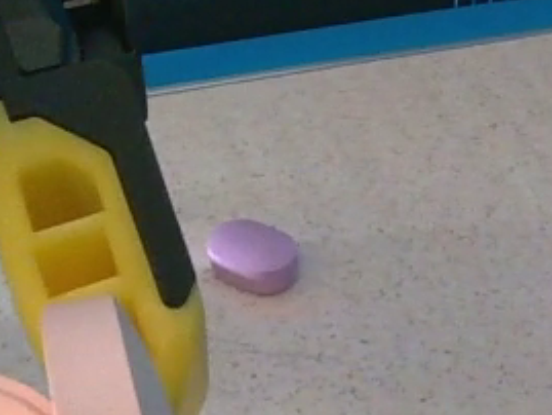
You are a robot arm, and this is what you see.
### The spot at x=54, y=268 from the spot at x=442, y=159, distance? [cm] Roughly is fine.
51 centimeters.

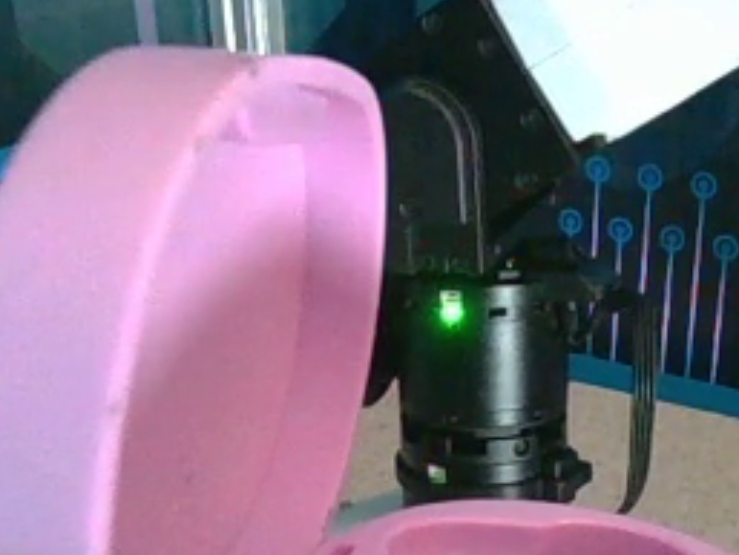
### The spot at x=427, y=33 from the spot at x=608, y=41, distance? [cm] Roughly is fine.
5 centimeters.

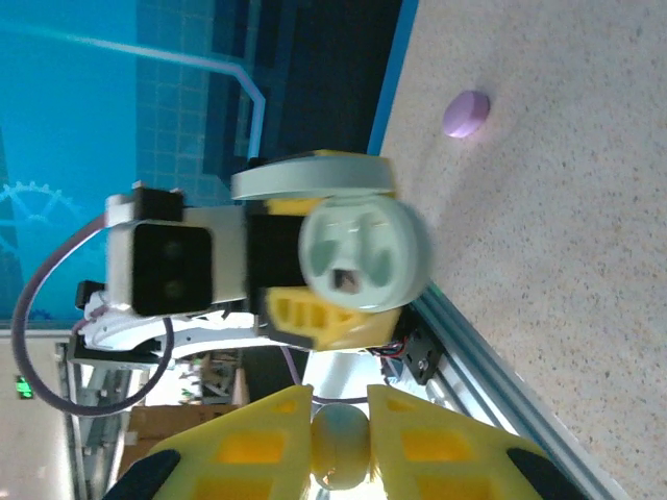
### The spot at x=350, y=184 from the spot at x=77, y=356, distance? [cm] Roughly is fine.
47 centimeters.

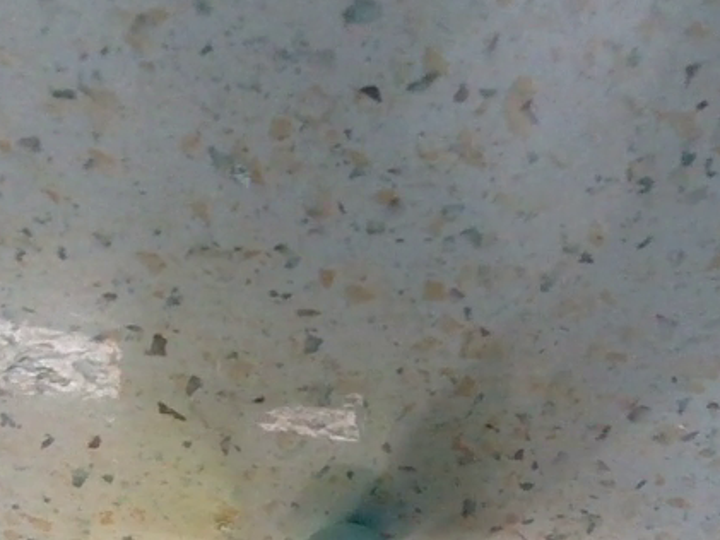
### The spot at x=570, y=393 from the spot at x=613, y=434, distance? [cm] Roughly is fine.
1 centimeter.

